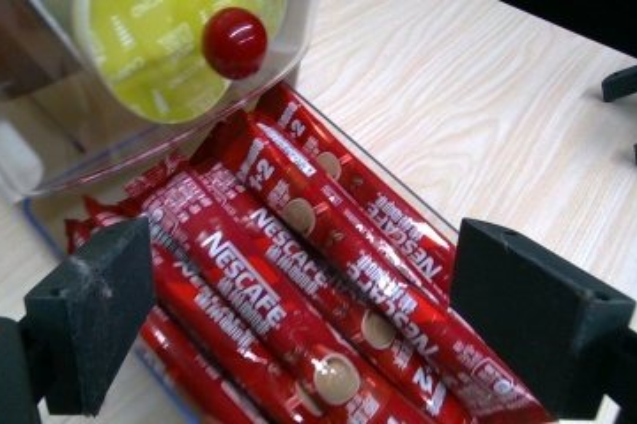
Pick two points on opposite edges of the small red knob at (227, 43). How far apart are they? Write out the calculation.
Actual size: about 1.6 cm
Edge pixels: (204, 43), (266, 43)
Size in the image = 266 - 204 = 62 px
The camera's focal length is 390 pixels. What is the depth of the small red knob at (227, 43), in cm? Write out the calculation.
Depth = focal length * actual size / size in the image = 390 * 1.6 / 62 = 10.1 cm
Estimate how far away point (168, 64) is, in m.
0.113
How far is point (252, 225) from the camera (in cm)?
15.0
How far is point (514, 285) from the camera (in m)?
0.077
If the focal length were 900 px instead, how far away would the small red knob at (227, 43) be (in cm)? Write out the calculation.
Depth = focal length * actual size / size in the image = 900 * 1.6 / 62 = 23.2 cm
